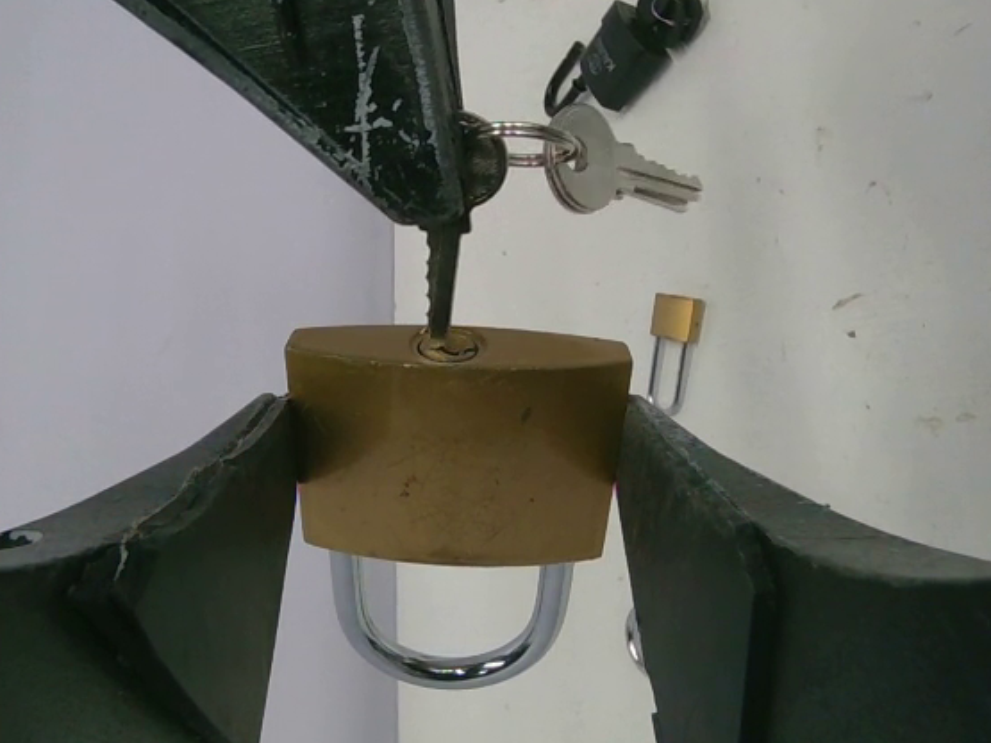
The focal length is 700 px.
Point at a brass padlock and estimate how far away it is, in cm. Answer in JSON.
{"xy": [468, 454], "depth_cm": 13.2}
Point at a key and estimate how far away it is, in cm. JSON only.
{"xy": [611, 172], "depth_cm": 12.3}
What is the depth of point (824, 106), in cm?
35.6
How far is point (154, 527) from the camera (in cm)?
7.9
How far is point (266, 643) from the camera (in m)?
0.12
